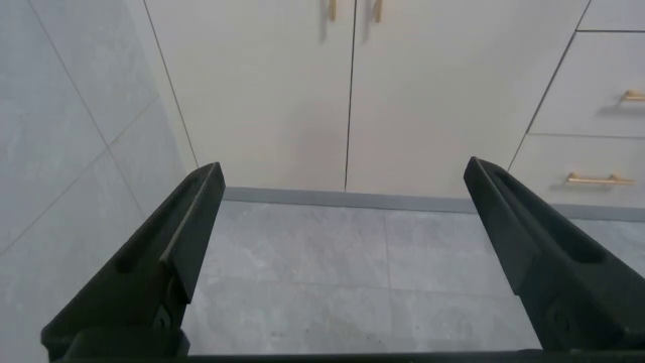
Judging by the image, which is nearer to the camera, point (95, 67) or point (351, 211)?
point (95, 67)

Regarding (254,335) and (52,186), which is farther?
(254,335)

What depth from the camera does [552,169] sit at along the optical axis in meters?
0.813

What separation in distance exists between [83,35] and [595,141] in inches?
41.96

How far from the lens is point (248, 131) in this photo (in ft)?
2.615

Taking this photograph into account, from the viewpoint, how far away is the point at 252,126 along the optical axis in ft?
2.576

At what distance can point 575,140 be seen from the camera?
29.57 inches

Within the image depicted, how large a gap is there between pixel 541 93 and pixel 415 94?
0.858 feet

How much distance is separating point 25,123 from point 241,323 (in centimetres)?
54.2

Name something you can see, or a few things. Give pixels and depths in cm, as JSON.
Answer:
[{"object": "floor tiles", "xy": [323, 272], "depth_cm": 84.4}, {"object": "cabinet doors", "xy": [302, 91], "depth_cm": 71.6}]

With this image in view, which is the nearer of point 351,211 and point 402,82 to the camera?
point 402,82

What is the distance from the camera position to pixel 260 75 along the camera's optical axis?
2.283 ft

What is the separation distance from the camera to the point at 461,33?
60.9 cm

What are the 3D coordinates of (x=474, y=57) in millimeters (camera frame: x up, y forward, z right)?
(252, 639, 305)

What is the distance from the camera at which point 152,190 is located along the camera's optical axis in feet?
2.427

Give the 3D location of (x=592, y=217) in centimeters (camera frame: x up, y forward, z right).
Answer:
(-9.4, 95.3, 81.0)

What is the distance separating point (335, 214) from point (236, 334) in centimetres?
44.4

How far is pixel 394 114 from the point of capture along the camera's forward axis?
740 mm
